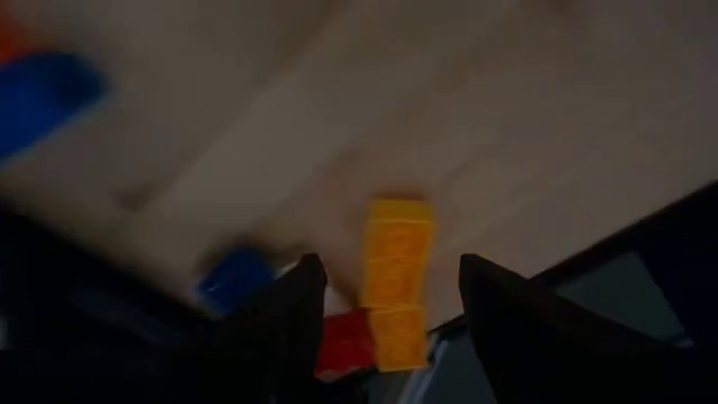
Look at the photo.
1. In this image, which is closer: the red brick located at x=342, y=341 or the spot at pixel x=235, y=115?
spot at pixel x=235, y=115
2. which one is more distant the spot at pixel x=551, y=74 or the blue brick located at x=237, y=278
blue brick located at x=237, y=278
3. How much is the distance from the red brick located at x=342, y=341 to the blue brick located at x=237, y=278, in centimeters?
8.1
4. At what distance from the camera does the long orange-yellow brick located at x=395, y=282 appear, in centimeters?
20.6
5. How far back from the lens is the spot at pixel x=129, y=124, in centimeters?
17.5
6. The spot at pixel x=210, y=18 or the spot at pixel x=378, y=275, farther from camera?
spot at pixel x=378, y=275
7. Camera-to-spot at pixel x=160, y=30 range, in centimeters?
15.1
